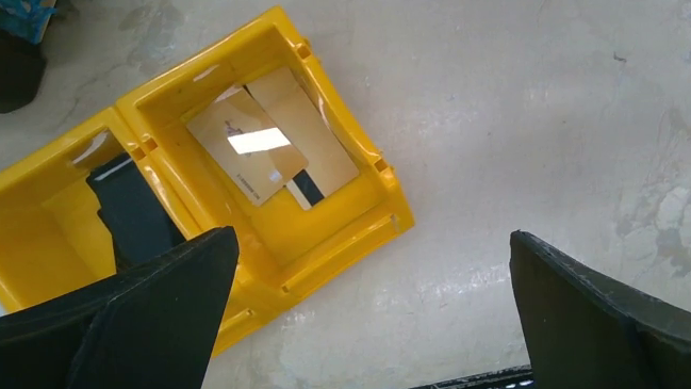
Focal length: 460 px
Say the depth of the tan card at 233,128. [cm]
35.7 cm
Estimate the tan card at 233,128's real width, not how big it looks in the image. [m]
0.053 m
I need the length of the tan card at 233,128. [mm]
84 mm
